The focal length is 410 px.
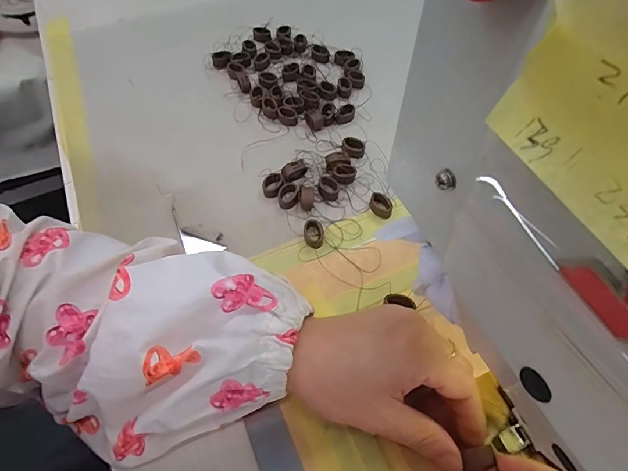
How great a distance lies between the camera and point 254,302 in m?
0.216

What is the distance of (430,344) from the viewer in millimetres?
211

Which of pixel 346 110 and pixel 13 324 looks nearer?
pixel 13 324

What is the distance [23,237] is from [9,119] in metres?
0.462

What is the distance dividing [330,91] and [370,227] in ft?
0.541

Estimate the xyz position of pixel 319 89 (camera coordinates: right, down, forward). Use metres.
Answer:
(0.005, -0.143, 0.403)

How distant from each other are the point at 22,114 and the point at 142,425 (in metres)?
0.557

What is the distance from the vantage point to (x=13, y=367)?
23.4cm

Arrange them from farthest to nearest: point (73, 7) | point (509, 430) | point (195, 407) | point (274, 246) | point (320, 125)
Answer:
point (73, 7) > point (320, 125) > point (274, 246) > point (509, 430) > point (195, 407)

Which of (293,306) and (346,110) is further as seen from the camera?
(346,110)

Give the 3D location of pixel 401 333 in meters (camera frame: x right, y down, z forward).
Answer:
(0.045, 0.051, 0.213)

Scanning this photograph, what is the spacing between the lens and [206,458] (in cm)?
23.3

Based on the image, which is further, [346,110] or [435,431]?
[346,110]

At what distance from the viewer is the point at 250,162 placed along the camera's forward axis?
0.354 m

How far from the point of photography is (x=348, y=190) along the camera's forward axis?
0.336m

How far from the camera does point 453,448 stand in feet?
0.708

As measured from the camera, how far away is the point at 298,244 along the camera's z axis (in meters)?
0.309

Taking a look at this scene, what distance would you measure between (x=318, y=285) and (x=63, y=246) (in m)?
0.160

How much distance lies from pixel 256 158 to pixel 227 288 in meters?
0.178

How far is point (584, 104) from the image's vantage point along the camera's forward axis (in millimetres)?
73

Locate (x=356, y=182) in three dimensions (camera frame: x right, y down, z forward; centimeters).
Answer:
(3.6, -4.4, 34.0)

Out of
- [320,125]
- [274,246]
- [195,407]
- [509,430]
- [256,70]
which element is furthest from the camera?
[256,70]

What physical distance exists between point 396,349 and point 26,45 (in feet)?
2.308
